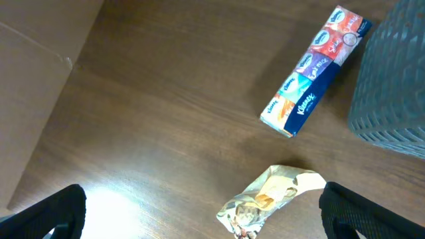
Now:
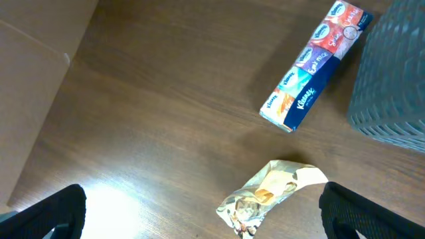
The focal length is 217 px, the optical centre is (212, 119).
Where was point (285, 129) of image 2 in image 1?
[286, 134]
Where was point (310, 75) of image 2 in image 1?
[310, 81]
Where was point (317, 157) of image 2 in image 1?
[317, 162]
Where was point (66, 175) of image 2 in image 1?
[67, 178]
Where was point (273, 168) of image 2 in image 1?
[274, 174]
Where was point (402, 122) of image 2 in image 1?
[402, 128]
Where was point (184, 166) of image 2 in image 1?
[185, 170]
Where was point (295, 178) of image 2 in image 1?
[296, 184]
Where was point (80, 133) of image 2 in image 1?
[81, 136]
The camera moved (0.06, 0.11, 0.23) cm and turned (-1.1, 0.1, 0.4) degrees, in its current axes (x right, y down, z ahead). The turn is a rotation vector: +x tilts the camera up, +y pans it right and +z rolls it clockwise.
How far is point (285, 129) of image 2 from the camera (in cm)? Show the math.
In image 1: (286, 134)
Lens distortion: small
With the camera's turn undone = (286, 134) rotated by (1.1, -0.1, -0.4) degrees = (286, 129)
Parallax in x = 286 - 285 = 1 px, too small to triangulate
Depth ≈ 40.4 cm
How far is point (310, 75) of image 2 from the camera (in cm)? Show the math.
In image 1: (310, 81)
Lens distortion: small
With the camera's turn undone = (310, 81) rotated by (1.1, -0.1, -0.4) degrees = (310, 76)
Parallax in y = 76 - 75 = 1 px, too small to triangulate
Depth ≈ 39.1 cm
